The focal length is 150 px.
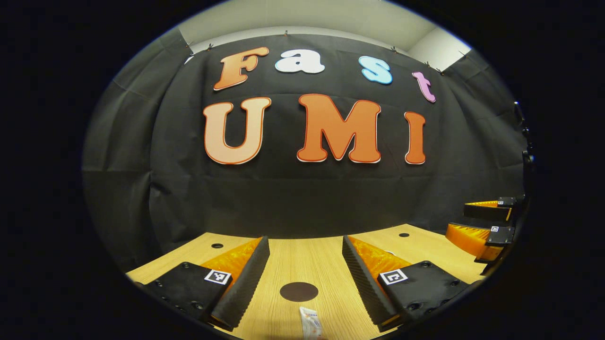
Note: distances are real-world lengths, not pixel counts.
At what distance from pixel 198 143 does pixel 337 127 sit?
2.300ft

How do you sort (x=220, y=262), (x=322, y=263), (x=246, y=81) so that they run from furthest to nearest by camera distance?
1. (x=246, y=81)
2. (x=322, y=263)
3. (x=220, y=262)

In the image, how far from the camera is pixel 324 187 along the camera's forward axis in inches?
26.26

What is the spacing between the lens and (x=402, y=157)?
0.66 m

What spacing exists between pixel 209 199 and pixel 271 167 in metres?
0.39

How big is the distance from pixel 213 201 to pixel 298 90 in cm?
75.1

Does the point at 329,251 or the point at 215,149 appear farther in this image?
the point at 215,149

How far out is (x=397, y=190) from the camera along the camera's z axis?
66.6cm

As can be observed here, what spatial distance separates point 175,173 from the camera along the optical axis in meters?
0.56

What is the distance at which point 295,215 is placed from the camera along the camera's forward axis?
2.203 ft

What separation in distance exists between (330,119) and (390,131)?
31.9 cm

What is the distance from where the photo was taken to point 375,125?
2.112 feet

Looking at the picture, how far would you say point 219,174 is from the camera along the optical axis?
0.65m

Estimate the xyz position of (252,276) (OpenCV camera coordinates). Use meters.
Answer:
(-0.038, 0.085, 0.082)

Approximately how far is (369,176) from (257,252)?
2.166ft

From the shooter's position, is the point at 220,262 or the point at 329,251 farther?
the point at 329,251

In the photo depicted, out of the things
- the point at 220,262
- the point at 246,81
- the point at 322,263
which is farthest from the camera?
the point at 246,81

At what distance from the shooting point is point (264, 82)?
0.62m

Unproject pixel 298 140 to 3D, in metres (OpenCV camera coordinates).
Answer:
(-0.025, -0.163, 0.644)

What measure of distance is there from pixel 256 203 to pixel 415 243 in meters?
0.73

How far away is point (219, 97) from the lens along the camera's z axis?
2.036ft

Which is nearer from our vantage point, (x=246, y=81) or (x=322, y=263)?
(x=322, y=263)

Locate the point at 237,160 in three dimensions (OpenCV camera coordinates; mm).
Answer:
(-299, -70, 635)
